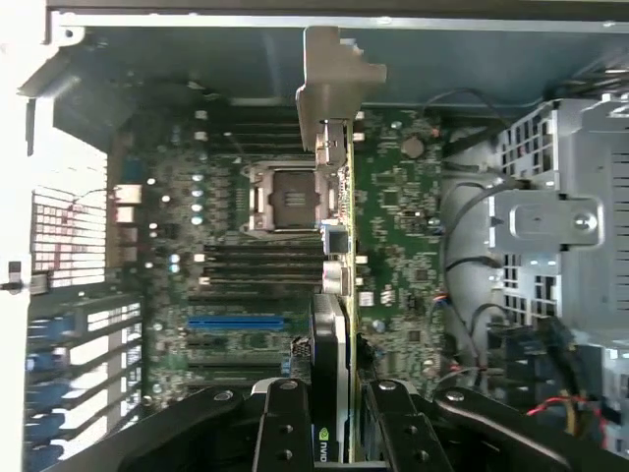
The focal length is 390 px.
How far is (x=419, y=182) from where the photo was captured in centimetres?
37.6

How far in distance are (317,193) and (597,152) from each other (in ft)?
0.753

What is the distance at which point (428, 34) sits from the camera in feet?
0.798

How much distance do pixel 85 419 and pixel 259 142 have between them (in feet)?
0.878

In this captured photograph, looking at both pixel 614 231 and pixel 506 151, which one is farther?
pixel 506 151

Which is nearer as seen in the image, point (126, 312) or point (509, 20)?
point (509, 20)

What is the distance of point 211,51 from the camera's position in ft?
0.905

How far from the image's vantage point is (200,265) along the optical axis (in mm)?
367

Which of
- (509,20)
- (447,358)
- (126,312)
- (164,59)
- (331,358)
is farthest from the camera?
(447,358)

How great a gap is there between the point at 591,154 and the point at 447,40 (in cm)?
14.9

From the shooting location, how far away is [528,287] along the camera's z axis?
338mm

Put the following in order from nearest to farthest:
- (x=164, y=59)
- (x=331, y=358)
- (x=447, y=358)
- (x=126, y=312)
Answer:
(x=331, y=358), (x=164, y=59), (x=126, y=312), (x=447, y=358)

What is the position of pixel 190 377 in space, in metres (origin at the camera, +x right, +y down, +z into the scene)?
(-0.117, 0.129, 0.365)

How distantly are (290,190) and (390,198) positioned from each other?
0.097m

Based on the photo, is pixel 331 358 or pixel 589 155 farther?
pixel 589 155

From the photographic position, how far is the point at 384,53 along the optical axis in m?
0.276

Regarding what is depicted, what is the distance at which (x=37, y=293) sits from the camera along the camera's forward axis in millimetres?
229

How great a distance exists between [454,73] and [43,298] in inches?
13.45

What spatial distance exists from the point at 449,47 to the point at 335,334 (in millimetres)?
230

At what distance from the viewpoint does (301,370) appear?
129 millimetres

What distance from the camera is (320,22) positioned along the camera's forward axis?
23.0cm

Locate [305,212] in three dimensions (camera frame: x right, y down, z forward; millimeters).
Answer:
(-8, -26, 370)

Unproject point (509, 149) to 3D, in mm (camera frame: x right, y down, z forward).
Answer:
(189, -87, 370)
